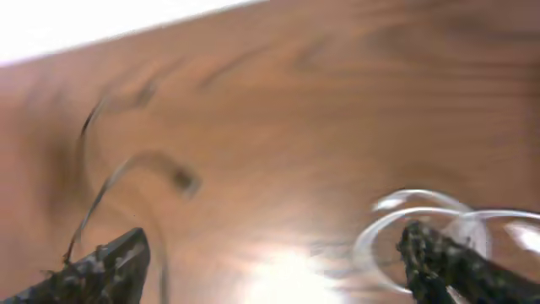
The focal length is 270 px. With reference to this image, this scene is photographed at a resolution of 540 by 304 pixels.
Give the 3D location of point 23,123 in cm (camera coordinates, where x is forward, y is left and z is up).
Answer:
(51.1, 46.1, 5.1)

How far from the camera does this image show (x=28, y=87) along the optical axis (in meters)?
0.509

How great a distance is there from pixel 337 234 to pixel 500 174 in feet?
0.532

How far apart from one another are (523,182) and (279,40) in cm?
28.3

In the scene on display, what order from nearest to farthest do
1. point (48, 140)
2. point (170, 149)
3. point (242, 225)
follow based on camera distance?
point (242, 225) < point (170, 149) < point (48, 140)

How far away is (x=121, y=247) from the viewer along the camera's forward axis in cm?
7.5

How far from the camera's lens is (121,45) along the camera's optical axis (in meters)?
0.426

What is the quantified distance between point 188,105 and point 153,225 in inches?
7.00

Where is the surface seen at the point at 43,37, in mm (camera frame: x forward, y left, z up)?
(497, 411, 208)

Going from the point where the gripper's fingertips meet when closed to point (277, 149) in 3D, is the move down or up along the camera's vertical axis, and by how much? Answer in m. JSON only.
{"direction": "up", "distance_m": 0.036}

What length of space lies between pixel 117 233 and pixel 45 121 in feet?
0.848

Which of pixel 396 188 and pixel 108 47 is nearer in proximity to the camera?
pixel 396 188

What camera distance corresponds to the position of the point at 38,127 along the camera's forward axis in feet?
1.620

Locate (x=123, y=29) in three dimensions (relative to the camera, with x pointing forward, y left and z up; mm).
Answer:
(425, 226, 191)

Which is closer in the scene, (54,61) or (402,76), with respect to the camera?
(402,76)

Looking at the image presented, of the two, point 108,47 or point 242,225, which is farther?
point 108,47

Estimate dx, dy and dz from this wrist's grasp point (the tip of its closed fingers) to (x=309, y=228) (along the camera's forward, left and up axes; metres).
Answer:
(0.216, -0.047, -0.053)

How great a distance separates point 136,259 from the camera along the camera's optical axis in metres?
0.082

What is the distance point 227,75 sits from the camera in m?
0.356

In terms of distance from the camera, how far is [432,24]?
0.273 m

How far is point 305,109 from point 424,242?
0.814 ft

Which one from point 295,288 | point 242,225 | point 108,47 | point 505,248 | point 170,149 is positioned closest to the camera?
point 505,248

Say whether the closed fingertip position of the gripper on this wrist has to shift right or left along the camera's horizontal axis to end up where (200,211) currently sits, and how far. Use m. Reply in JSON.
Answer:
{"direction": "left", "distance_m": 0.089}

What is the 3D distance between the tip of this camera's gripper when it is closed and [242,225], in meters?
0.254

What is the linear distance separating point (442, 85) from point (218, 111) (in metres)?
0.255

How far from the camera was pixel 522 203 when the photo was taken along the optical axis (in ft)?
0.797

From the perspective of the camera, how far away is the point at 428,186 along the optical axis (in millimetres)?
269
